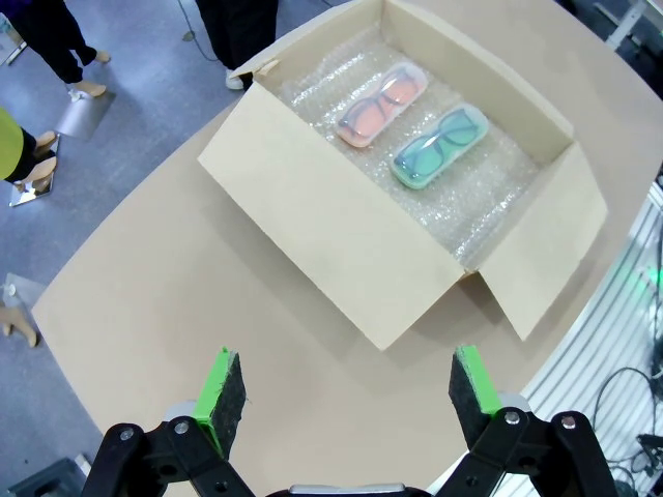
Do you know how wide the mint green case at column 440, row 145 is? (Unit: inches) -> 2.2 in
